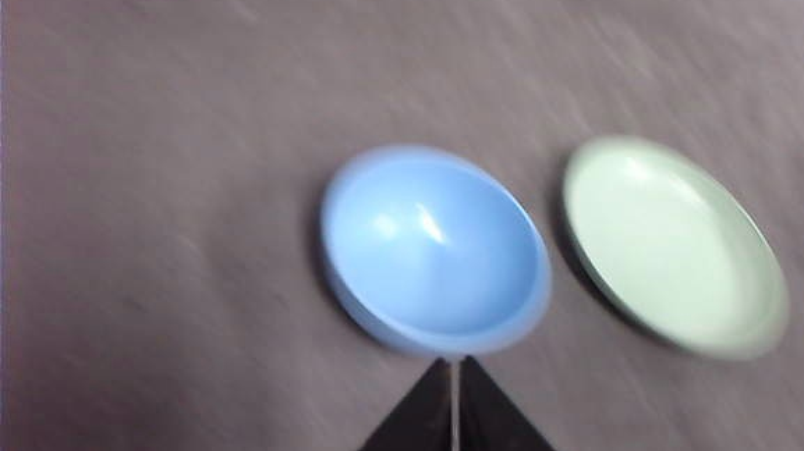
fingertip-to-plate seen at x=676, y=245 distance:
445mm.
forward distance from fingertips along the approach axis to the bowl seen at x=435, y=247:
279mm.
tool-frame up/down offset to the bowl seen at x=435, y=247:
Down: 88mm.
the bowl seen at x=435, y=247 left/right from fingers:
Left: 15mm.
